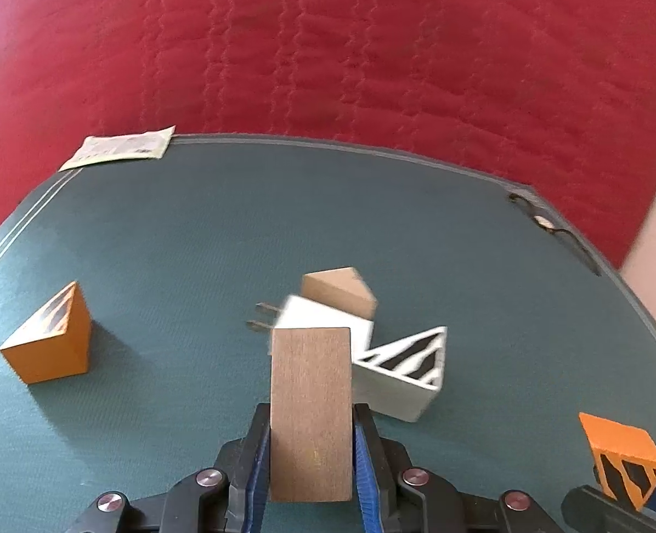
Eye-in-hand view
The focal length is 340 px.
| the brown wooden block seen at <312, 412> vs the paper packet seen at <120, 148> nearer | brown wooden block |
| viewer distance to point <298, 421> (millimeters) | 99 |
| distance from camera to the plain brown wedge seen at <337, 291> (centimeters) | 16.9 |
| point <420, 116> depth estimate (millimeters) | 497 |
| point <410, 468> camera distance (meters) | 0.077 |
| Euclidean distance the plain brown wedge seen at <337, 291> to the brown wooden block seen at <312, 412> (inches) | 3.0 |
